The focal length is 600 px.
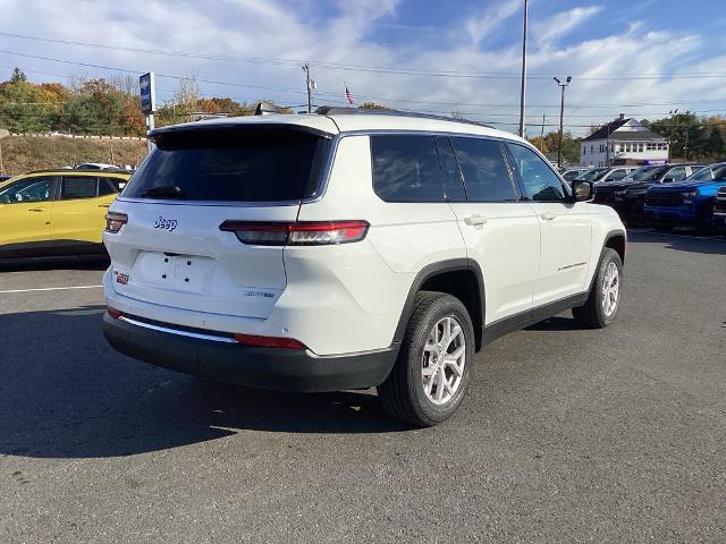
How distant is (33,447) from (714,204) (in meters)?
15.7

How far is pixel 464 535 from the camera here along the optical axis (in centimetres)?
264

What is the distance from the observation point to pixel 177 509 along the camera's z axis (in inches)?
112

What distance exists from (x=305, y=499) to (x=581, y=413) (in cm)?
201

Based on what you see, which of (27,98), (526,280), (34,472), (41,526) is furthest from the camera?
(27,98)

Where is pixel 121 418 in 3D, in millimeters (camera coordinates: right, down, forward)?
(-1558, 950, 3904)

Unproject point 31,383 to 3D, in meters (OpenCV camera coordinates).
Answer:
(-2.50, 0.84, 4.55)

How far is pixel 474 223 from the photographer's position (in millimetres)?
3949

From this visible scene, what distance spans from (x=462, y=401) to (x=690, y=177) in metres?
15.9

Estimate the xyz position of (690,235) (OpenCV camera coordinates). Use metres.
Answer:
(8.75, -0.99, 16.16)

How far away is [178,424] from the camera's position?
12.5 feet

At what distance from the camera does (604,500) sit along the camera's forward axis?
2912 mm

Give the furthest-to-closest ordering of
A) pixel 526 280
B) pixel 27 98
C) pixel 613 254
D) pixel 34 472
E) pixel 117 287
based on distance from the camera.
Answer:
pixel 27 98, pixel 613 254, pixel 526 280, pixel 117 287, pixel 34 472

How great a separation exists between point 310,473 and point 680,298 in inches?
245

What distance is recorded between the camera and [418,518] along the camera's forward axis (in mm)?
2775

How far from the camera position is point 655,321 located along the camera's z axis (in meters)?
6.46

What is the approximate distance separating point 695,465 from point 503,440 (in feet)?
3.33

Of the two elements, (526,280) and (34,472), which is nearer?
(34,472)

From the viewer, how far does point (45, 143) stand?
223 ft

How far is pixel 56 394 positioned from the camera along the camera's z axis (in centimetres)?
432

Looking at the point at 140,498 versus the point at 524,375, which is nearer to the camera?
the point at 140,498

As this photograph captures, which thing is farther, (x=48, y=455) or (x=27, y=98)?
(x=27, y=98)

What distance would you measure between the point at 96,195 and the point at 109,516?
8456mm
